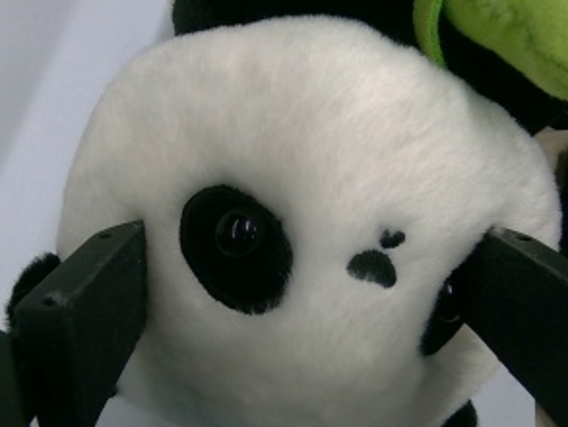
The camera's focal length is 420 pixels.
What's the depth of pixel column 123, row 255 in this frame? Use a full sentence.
The estimated depth of pixel column 123, row 255 from the camera is 7.9 cm.
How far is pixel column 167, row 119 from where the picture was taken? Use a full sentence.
From the lens, pixel column 167, row 119 is about 8.7 cm away.
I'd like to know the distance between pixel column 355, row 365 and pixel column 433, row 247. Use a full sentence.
The distance of pixel column 355, row 365 from pixel column 433, row 247 is about 2.7 cm.
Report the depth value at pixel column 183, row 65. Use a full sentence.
The z-distance from the camera to pixel column 183, row 65 is 8.8 cm.
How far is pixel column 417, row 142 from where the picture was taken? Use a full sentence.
In this image, the depth of pixel column 417, row 142 is roughly 7.8 cm.
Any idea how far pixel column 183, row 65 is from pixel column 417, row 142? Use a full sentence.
Taking depth into account, pixel column 183, row 65 and pixel column 417, row 142 are 5.0 cm apart.
